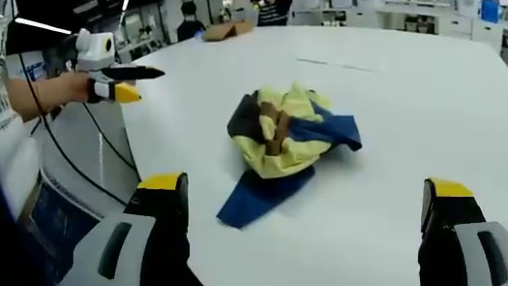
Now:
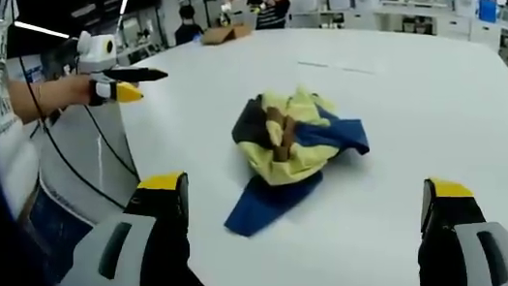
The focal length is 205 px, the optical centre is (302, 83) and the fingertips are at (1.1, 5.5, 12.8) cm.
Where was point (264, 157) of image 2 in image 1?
[258, 151]
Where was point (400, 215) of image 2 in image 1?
[397, 212]
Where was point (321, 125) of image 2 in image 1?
[315, 121]
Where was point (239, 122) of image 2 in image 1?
[234, 117]
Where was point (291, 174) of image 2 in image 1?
[283, 168]
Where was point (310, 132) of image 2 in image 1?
[303, 127]
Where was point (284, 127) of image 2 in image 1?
[278, 122]
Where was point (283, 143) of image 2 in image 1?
[275, 137]
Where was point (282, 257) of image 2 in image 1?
[272, 249]
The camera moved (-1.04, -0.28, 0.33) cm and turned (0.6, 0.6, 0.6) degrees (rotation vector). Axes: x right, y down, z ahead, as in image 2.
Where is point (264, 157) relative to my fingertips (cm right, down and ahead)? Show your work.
In image 1: (258, 151)
Lens distortion: small
With the camera's turn undone = (258, 151) rotated by (-0.6, -0.6, -0.6) degrees = (256, 154)
Disparity in x = 256 - 264 = -8 px, too small to triangulate
Depth by eye ≈ 22.5 cm
Right of the camera ≈ -4.4 cm
Down from the camera ≈ 8.7 cm
From the fingertips = (right, down, depth) - fingertips = (-4.4, 8.7, 22.5) - (1.1, 5.5, 12.8) = (-5.5, 3.2, 9.7) cm
Between the fingers? no
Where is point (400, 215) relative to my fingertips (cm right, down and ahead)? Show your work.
In image 1: (397, 212)
Lens distortion: too large to triangulate
Depth by eye ≈ 17.4 cm
Right of the camera ≈ 10.8 cm
Down from the camera ≈ 14.7 cm
From the fingertips = (right, down, depth) - fingertips = (10.8, 14.7, 17.4) - (1.1, 5.5, 12.8) = (9.7, 9.2, 4.6) cm
Between the fingers? no
